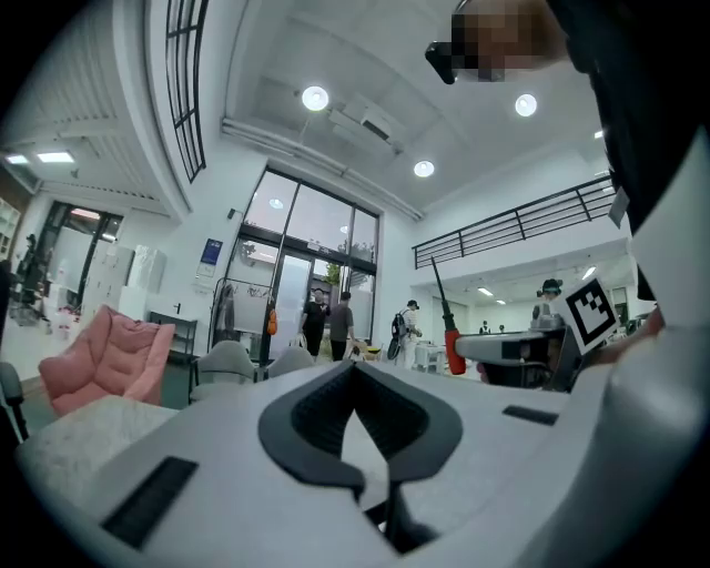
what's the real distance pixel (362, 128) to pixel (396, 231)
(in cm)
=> 297.2
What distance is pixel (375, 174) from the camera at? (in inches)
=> 178.7
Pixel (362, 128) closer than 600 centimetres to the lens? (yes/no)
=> Yes
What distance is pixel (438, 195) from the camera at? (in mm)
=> 4764
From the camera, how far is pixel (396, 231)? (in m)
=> 4.974
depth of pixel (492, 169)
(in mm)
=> 3343
